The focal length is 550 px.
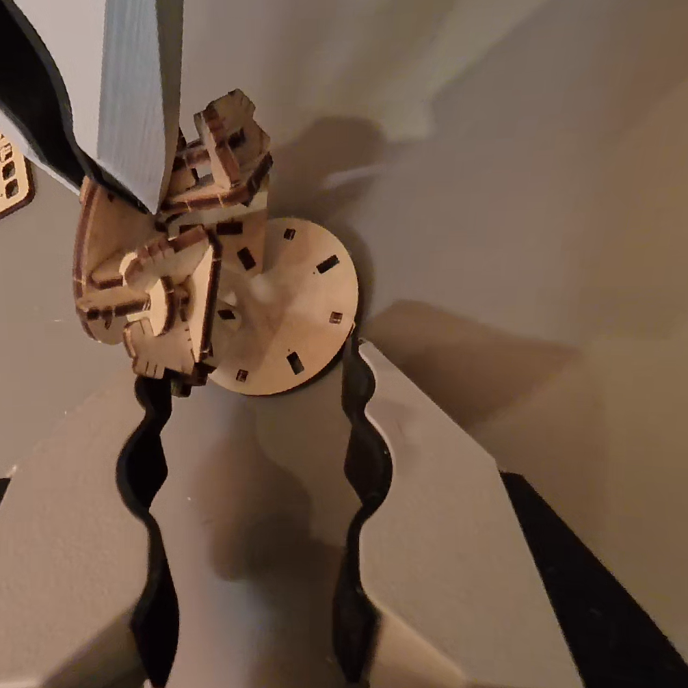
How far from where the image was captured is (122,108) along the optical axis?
0.302 feet

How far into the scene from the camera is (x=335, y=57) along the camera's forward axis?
196 millimetres

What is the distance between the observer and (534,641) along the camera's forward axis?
0.222 ft

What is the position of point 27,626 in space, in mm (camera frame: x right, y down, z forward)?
(-40, 35, 59)

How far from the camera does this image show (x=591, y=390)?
0.464ft

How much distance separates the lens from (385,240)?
0.550ft

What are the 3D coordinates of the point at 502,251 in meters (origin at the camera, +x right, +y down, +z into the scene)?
(0.040, -0.022, 0.159)

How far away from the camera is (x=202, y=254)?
11.2 cm

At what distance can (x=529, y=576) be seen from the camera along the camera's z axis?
3.03 inches

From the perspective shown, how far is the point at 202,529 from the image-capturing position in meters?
0.144

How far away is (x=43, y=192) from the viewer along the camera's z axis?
7.98 inches

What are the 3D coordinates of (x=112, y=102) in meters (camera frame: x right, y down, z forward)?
(-0.038, -0.038, 0.090)
